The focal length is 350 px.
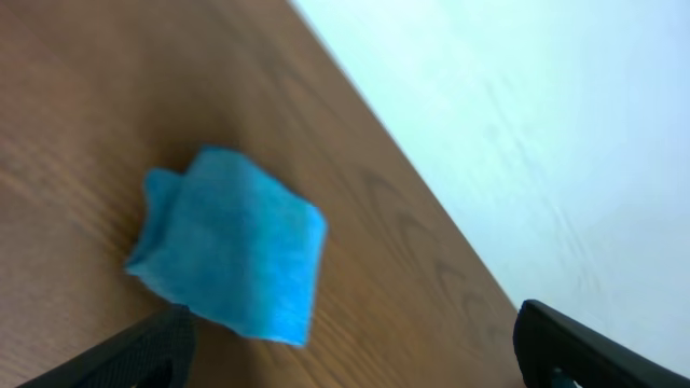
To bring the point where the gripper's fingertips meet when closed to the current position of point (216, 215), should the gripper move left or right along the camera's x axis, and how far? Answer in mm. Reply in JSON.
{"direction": "left", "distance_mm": 102}

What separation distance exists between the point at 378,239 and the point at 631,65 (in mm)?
367

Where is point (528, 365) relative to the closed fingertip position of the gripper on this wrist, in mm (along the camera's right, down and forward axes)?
(44, 7, -13)

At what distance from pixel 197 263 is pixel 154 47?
194 millimetres

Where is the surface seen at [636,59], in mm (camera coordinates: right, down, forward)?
(335, -157, 403)

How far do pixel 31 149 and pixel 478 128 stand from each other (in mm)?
498

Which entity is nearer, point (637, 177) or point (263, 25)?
point (263, 25)

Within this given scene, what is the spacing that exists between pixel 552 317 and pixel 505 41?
44.0 centimetres

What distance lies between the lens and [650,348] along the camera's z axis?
74.6 cm

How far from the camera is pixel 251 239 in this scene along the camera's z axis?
29.0cm

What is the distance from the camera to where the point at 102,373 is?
0.064m

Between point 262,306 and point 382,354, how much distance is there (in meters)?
0.211

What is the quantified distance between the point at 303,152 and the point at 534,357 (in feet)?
1.143

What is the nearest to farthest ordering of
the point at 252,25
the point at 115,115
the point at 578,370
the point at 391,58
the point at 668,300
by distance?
1. the point at 578,370
2. the point at 115,115
3. the point at 252,25
4. the point at 391,58
5. the point at 668,300

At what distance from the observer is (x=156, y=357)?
8.0cm

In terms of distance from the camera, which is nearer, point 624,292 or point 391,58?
point 391,58

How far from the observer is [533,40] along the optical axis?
41.9 centimetres

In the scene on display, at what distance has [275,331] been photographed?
284 millimetres

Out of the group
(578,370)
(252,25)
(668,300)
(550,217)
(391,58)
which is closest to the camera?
(578,370)

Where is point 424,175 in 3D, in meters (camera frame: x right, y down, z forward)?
(0.128, -0.033, 0.592)

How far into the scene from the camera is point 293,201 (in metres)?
0.332

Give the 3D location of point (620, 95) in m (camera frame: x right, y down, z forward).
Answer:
(0.339, -0.124, 0.432)

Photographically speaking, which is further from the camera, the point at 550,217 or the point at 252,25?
the point at 550,217

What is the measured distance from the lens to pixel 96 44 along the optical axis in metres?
0.271

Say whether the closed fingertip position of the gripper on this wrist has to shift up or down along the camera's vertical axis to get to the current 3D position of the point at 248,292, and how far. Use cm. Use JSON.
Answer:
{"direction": "down", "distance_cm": 4.4}

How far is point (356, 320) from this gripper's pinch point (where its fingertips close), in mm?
332

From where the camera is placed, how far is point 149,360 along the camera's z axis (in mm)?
78
